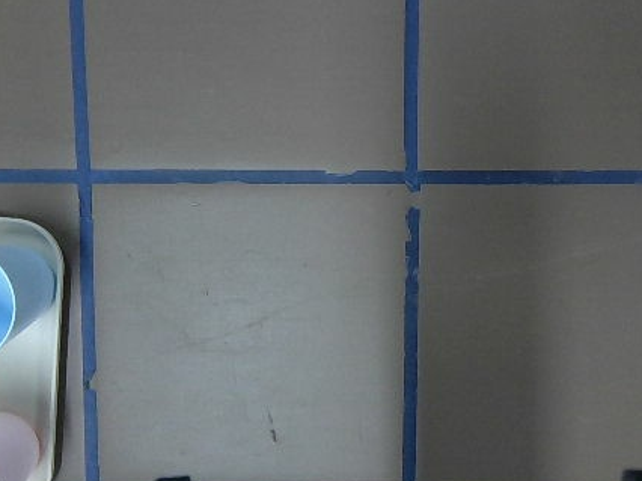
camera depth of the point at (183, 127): 0.512 meters
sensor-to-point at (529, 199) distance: 0.503 meters
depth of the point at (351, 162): 0.508 meters
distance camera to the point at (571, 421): 0.519 meters
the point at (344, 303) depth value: 0.519 meters
